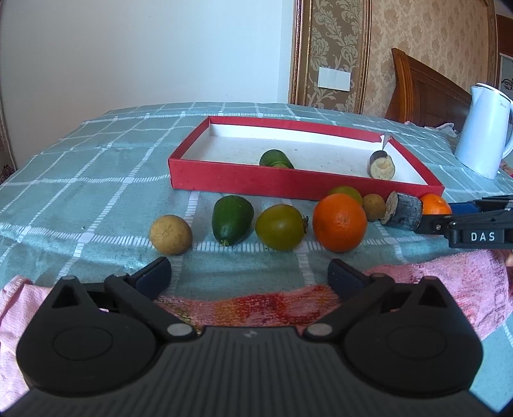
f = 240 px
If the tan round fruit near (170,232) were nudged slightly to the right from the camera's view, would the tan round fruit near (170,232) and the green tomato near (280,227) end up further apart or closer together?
closer together
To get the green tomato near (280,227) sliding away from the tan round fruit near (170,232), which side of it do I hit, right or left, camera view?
left
